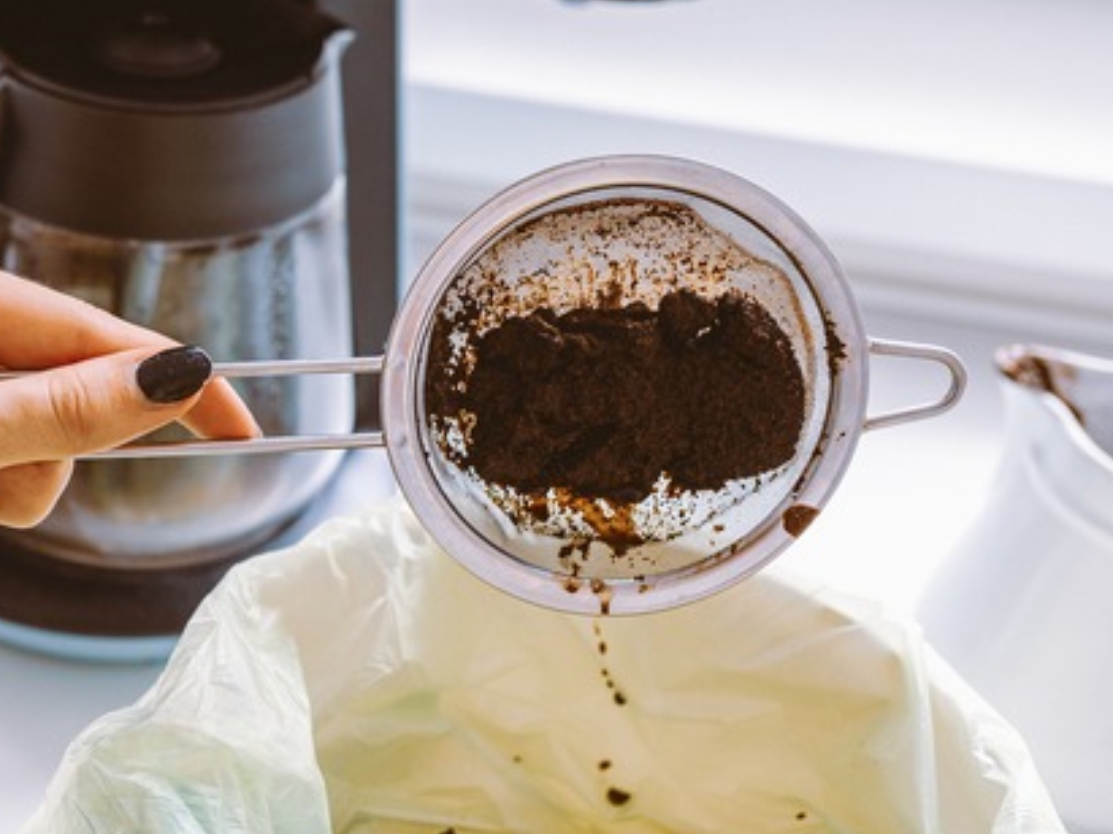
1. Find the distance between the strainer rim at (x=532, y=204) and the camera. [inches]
About 23.1 inches.
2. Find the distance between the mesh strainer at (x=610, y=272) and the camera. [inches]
About 23.7 inches.
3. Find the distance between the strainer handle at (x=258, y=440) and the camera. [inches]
About 21.9 inches.
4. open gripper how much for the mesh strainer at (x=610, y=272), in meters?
Around 0.088 meters, I'd say.
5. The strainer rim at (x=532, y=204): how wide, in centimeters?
Around 8.8 centimeters, I'd say.
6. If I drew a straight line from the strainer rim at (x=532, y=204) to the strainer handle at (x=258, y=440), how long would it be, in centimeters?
roughly 7.6 centimeters
